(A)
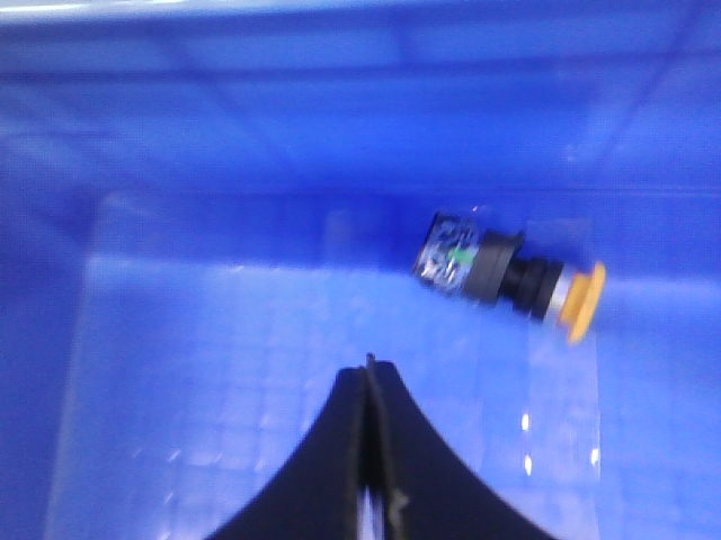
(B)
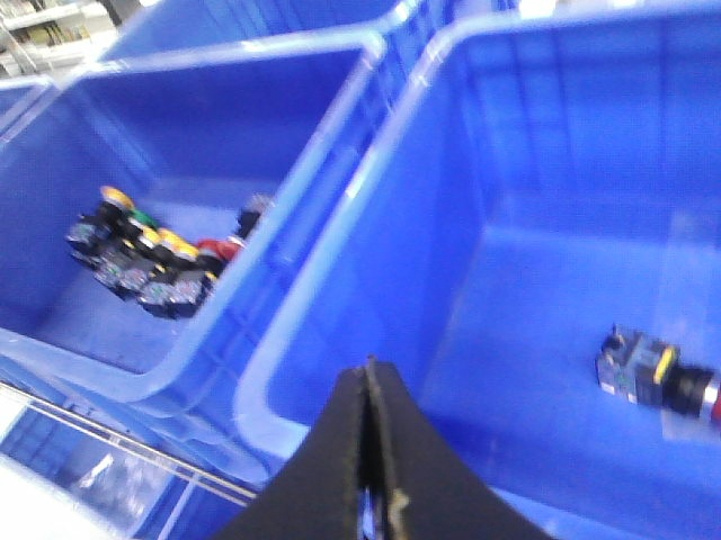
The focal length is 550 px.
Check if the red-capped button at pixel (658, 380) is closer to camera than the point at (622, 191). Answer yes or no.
Yes.
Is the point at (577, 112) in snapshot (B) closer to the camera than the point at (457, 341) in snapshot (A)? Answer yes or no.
No.
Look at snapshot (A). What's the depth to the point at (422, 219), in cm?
28.8
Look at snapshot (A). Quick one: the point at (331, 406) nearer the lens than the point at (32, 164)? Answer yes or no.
Yes.
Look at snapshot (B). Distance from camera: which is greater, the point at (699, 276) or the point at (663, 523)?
point at (699, 276)
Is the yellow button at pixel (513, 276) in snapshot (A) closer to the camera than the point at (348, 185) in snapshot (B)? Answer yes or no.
Yes.
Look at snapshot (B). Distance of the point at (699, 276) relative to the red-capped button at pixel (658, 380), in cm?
10.9
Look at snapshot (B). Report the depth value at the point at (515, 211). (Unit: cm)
48.2
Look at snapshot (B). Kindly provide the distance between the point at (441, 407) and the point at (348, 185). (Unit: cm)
17.0
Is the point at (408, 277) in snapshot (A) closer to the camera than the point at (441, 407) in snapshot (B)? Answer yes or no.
Yes.
